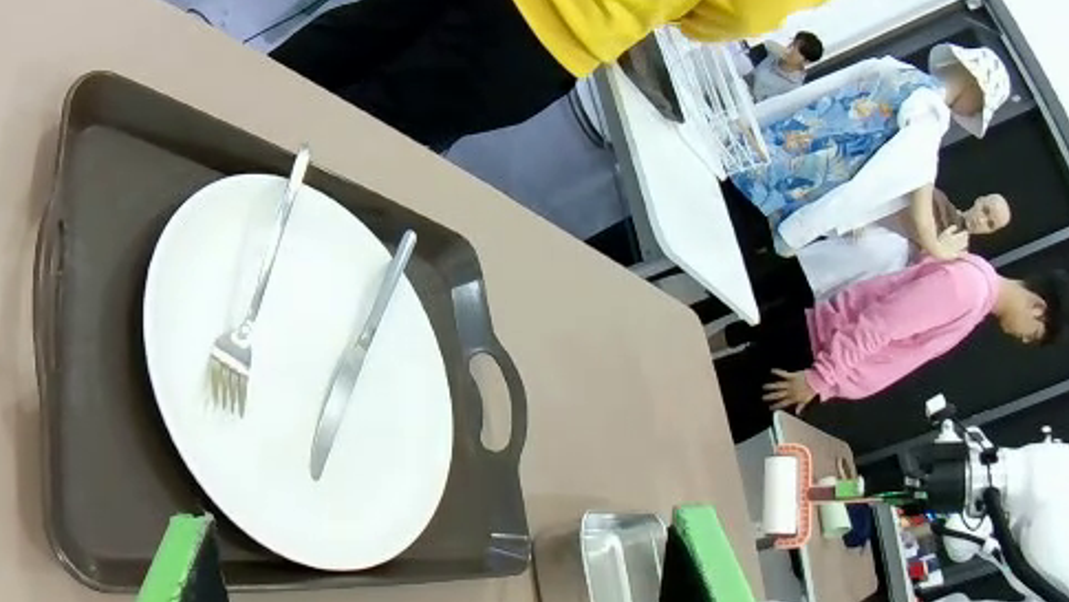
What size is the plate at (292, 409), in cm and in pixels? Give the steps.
Real size: about 25.1 cm
Edge pixels: (251, 174), (344, 571)
Size in the image = sqrt((344 - 251)^2 + (571 - 174)^2) = 408 px
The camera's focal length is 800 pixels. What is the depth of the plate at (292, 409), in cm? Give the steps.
Depth = focal length * real size / size in the image = 800 * 25.1 / 408 = 49.2 cm
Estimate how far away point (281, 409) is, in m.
0.470
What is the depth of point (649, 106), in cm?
157.9
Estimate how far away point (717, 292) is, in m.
1.543
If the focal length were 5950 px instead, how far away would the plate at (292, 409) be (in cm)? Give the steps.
Depth = focal length * real size / size in the image = 5950 * 25.1 / 408 = 366.0 cm
